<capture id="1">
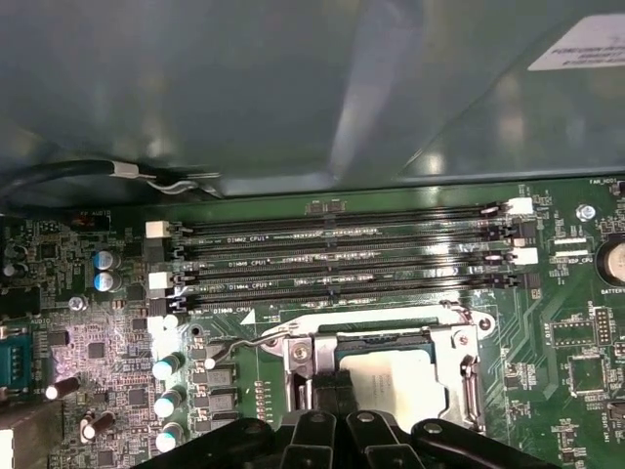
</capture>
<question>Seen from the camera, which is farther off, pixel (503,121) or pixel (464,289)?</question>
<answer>pixel (464,289)</answer>
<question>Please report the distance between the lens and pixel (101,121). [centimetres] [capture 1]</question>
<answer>9.2 cm</answer>
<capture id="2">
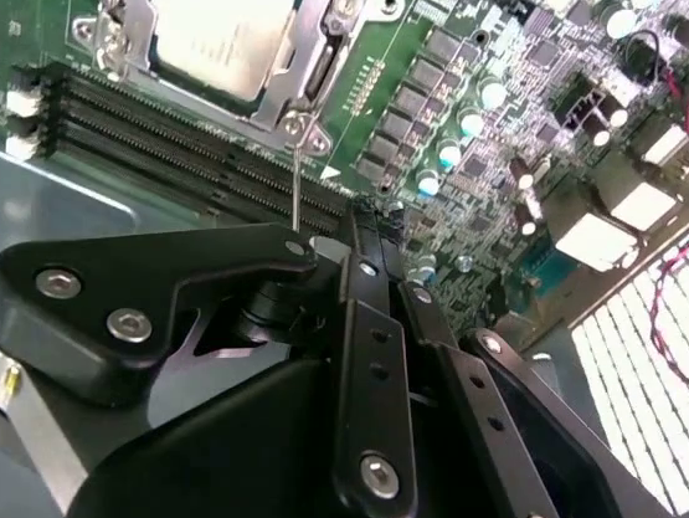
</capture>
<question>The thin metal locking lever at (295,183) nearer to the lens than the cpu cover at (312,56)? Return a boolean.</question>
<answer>false</answer>
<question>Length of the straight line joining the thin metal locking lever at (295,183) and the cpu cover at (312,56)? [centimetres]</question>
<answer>5.1 cm</answer>
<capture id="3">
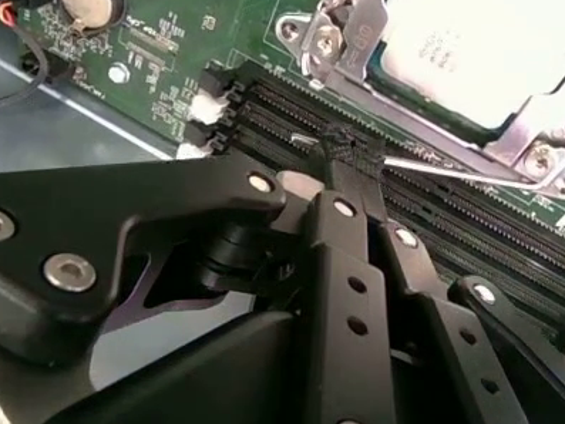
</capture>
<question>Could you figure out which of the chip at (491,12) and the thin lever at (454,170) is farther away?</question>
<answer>the thin lever</answer>
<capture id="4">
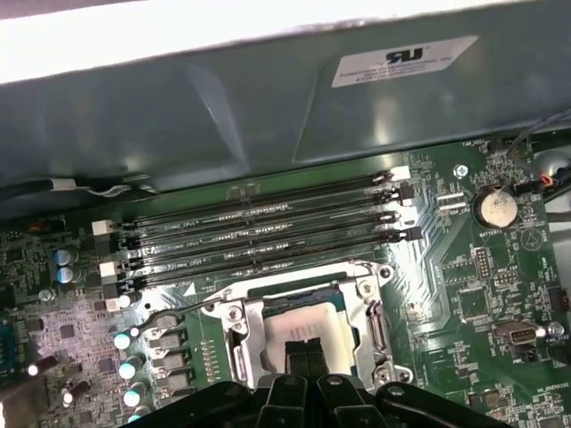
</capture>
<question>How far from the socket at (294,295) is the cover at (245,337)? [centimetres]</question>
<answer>3.3 cm</answer>
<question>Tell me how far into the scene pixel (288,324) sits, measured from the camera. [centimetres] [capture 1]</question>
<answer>16.7 cm</answer>
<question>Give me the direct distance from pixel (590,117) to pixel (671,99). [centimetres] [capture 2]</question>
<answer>2.7 cm</answer>
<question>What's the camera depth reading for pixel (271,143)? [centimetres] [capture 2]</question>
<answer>19.4 cm</answer>
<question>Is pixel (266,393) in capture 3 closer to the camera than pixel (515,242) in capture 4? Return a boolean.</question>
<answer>true</answer>
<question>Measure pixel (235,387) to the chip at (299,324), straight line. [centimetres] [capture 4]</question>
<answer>7.7 cm</answer>
